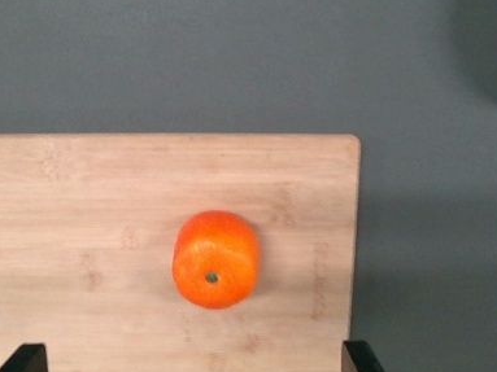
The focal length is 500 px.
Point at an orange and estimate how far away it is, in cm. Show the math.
Pixel: (216, 258)
Edge pixels: (216, 210), (216, 309)
Size in pixels = 309 - 210 = 99 px
Physical size: about 7.3 cm
Depth = focal length * physical size / size in pixels = 500 * 7.3 / 99 = 36.9 cm
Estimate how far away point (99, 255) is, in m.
0.410
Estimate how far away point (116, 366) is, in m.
0.434
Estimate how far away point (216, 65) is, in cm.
38.5
